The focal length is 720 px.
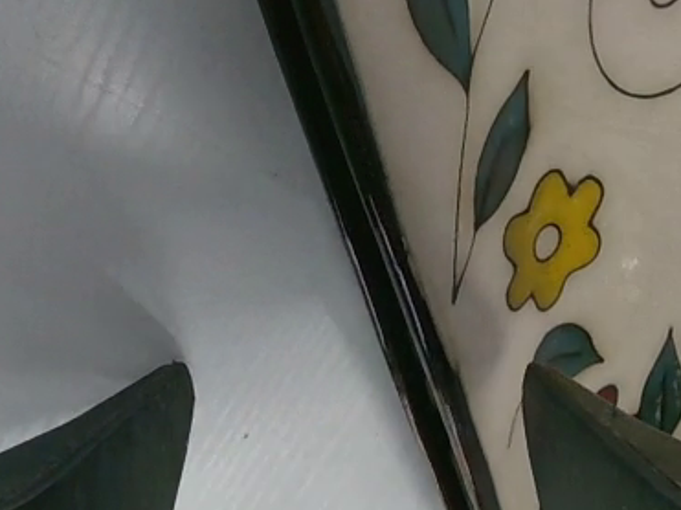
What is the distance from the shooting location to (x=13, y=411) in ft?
0.439

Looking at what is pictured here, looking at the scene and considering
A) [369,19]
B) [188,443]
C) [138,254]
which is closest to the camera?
[369,19]

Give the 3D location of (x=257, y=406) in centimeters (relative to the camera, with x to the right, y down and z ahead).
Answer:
(-1.9, 3.5, 16.3)

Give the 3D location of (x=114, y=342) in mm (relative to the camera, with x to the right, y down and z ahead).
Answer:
(-43, 17, 138)

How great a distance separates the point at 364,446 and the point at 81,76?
116 mm

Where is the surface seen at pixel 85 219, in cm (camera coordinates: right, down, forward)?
(-4.4, -0.6, 12.5)

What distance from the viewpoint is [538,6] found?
12.6cm

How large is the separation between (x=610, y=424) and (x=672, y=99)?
0.083m

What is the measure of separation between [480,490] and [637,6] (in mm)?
113

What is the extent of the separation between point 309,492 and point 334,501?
1.0cm

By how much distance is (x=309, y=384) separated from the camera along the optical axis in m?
0.168

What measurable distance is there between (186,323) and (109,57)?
0.053 m

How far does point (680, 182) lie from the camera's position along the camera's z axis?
16.4cm

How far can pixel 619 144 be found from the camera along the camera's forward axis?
0.150 metres

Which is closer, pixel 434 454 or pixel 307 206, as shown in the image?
pixel 307 206

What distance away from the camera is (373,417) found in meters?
0.183

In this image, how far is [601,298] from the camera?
0.168m

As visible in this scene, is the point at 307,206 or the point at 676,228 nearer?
the point at 307,206

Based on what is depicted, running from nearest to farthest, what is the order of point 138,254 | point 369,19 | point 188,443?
1. point 369,19
2. point 138,254
3. point 188,443

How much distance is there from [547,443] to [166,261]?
7.8cm

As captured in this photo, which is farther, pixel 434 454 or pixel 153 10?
pixel 434 454

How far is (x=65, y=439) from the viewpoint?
10.0cm

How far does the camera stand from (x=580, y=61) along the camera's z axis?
0.136 m
